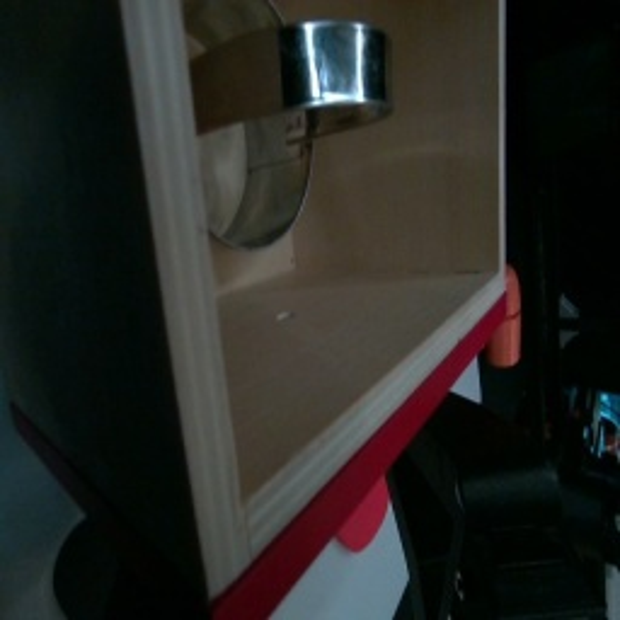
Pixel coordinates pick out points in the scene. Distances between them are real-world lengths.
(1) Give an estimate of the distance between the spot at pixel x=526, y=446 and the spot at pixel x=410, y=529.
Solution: 4.1 centimeters
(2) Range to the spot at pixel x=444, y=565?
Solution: 9.5 centimeters
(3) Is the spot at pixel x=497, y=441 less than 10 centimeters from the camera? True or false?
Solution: true
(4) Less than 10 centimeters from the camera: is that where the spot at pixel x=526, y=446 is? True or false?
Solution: true
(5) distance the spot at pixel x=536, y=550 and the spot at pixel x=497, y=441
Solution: 1.6 centimeters
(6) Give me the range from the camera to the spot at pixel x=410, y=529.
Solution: 10.5 centimeters
